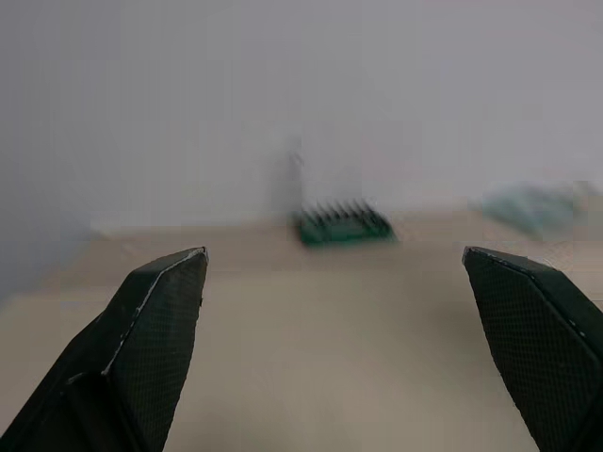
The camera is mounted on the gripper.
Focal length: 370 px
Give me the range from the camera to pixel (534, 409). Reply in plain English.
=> Pixel (534, 409) has a depth from the camera of 2.8 inches.
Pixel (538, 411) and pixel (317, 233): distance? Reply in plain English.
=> The 3D distance between pixel (538, 411) and pixel (317, 233) comes to 20.6 inches.
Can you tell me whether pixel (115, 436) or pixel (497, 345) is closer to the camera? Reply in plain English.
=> The nearer to the camera, of pixel (115, 436) and pixel (497, 345), is pixel (115, 436).
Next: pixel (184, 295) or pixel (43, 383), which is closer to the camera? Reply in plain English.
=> Of the two, pixel (184, 295) and pixel (43, 383), the one nearest the camera is pixel (43, 383).
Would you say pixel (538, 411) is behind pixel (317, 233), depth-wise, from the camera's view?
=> No
